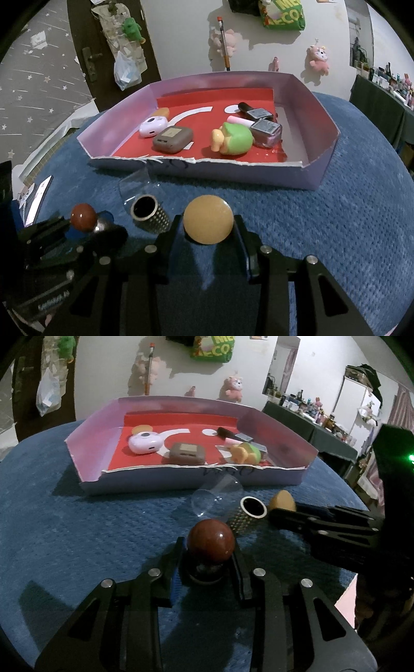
Depth check: which is nearer the camera, the lilac box near (x=323, y=144) or the white earbud case near (x=152, y=126)?
Answer:
the lilac box
please estimate depth for the tan ball near (x=208, y=219)
I need it in m.
Answer:
0.111 meters
The brown case near (x=172, y=139) and the red ball near (x=84, y=216): distance in m?
Answer:
0.138 meters
